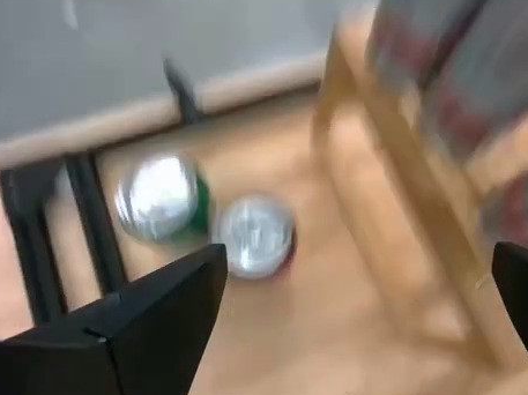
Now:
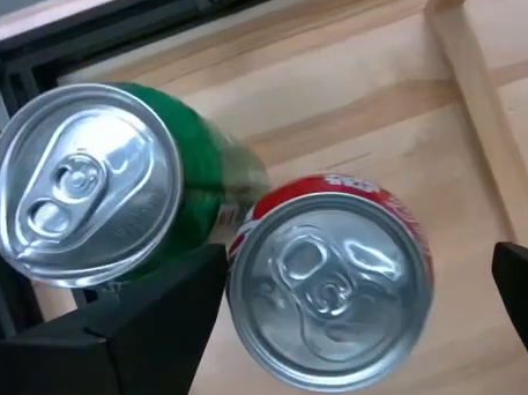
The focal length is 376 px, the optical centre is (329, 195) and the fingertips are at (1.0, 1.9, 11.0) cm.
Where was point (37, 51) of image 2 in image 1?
[91, 149]
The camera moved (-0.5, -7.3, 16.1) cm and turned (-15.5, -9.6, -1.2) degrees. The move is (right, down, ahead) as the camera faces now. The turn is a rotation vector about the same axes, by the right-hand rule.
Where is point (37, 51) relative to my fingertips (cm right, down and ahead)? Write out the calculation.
In image 1: (91, 149)
Lens distortion: small
With the camera's turn undone = (91, 149) rotated by (15.5, 9.6, 1.2) degrees = (161, 44)
Shift in x = 161 - 37 = 124 px
Pixels from centre = 161 - 329 = -168 px
Depth = (focal length · move right - pixels from centre · move ahead) / shift = (376 · (-0.5) - (-168) · 16.1) / 124 = (-188 - (-2704.8)) / 124 = 2516.8 / 124 = 20.3 cm
Right of the camera ≈ -16.0 cm
Down from the camera ≈ -7.9 cm
From the fingertips = (right, down, depth) - fingertips = (-16.0, -7.9, 20.3) - (1.0, 1.9, 11.0) = (-17.0, -9.8, 9.3) cm
Would the fingertips close on that exact spot? no
